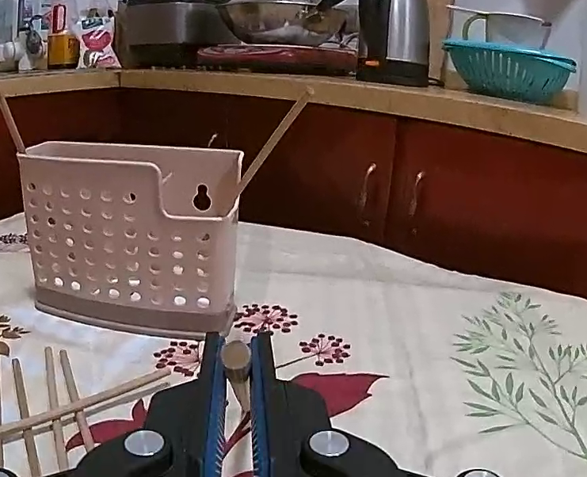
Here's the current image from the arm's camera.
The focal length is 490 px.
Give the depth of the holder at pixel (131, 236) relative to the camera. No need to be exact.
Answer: 0.37 m
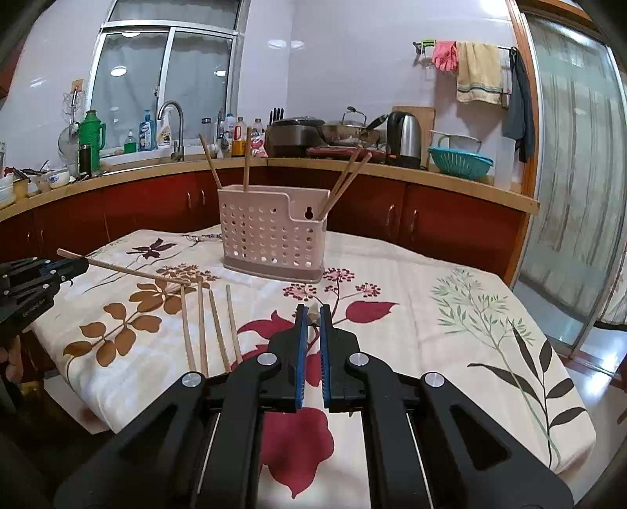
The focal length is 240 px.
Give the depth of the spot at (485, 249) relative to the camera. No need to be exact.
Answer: 0.57 m
